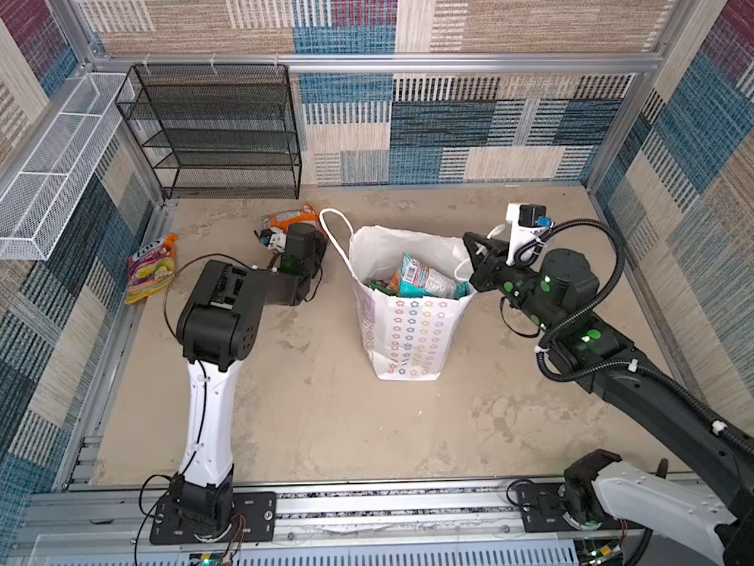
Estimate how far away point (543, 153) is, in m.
1.22
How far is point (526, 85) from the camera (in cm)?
106.3
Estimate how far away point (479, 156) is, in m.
1.23
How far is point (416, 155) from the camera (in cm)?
121.6
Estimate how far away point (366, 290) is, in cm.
73.7
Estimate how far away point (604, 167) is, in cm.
123.3
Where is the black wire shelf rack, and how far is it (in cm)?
(206, 131), 113.2 cm
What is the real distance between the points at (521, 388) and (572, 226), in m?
0.41
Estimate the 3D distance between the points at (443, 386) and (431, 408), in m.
0.05
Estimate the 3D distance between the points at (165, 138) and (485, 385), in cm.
92.1
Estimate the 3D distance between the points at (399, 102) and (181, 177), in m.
0.58
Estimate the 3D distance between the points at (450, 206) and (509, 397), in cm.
50.9
